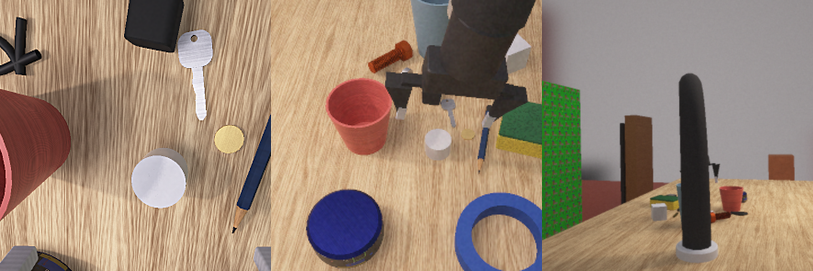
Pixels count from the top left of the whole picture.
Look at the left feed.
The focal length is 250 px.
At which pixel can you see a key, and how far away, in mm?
[196, 62], 156 mm

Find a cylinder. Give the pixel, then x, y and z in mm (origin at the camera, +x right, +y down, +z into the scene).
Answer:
(160, 177), at (16, 27, 151)

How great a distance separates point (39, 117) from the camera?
0.153m

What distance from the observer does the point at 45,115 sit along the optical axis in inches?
6.45

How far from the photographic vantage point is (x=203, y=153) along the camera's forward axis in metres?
0.166

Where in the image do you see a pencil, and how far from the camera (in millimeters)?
(269, 137), 145 millimeters

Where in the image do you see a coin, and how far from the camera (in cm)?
[229, 139], 15.8 cm

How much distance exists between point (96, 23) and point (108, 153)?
87mm

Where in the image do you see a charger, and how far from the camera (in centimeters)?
[154,12], 13.6 centimeters

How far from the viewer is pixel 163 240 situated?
18.4cm

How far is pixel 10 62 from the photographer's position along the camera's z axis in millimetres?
186

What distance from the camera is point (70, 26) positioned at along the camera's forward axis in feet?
0.583

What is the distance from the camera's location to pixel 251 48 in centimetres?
15.0

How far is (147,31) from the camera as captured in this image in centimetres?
13.8

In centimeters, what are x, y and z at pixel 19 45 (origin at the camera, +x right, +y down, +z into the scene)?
(-7.6, -5.9, 18.3)

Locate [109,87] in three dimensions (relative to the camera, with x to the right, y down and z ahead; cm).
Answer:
(-1.6, -3.2, 17.7)
